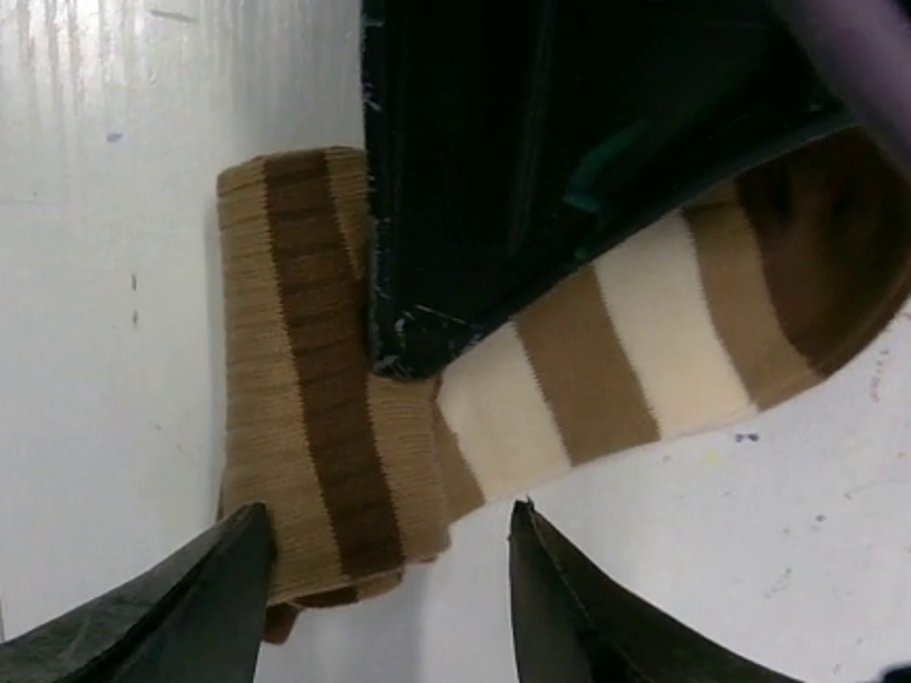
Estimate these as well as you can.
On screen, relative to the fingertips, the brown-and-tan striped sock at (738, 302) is higher.
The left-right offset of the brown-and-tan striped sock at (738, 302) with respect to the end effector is 8.0 cm right.
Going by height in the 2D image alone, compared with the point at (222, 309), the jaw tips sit lower.
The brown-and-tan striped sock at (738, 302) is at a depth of 19.2 cm.
